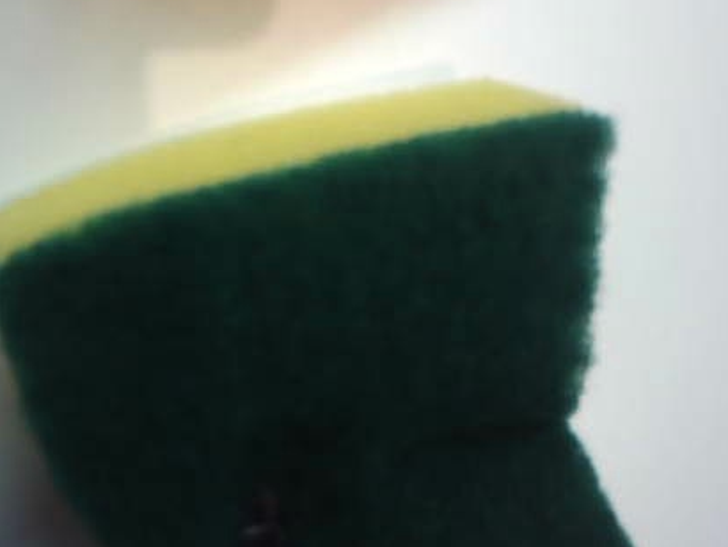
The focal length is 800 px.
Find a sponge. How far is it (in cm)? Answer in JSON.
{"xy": [322, 309], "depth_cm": 8.0}
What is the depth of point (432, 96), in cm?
12.1
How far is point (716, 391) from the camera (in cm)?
16.0
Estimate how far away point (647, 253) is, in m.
0.150
